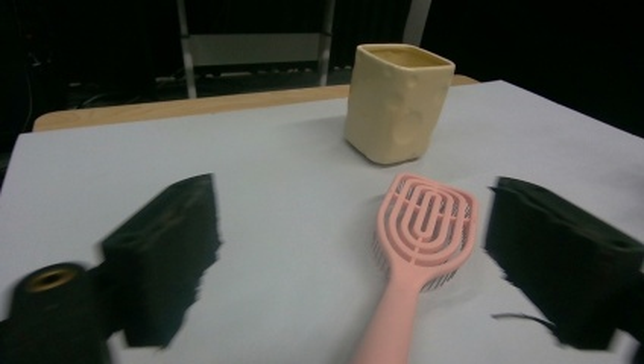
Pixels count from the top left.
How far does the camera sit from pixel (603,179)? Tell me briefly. 15.8 in.
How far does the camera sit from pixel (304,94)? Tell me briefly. 21.5 in.
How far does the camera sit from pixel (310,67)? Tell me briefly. 78.1 in.
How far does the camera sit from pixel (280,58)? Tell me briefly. 70.1 in.
